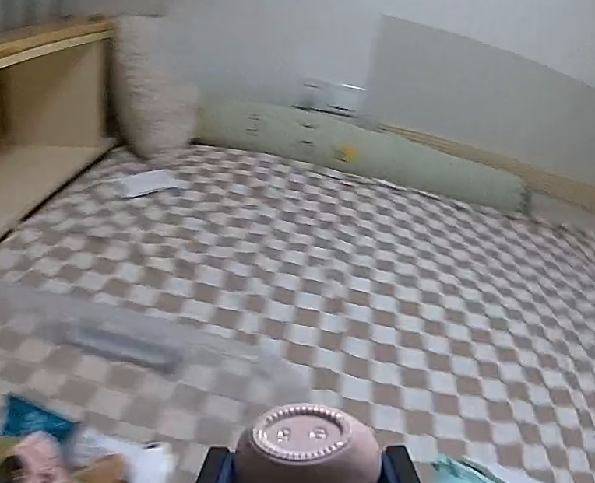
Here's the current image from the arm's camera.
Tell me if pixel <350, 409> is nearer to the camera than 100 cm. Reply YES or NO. YES
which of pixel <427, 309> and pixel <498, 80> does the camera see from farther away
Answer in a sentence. When pixel <427, 309> and pixel <498, 80> are compared by camera distance, the farther is pixel <498, 80>.
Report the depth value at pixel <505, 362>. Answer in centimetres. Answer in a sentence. The camera depth at pixel <505, 362> is 64.5 cm.
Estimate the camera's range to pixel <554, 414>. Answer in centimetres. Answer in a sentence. In this image, the depth of pixel <554, 414> is roughly 56.2 cm.
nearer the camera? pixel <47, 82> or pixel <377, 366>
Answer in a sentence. Between pixel <377, 366> and pixel <47, 82>, the nearer to the camera turns out to be pixel <377, 366>.
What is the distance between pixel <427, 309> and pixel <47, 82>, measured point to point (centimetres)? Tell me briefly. Straight-line distance, pixel <427, 309> to pixel <47, 82>: 89.9 cm.
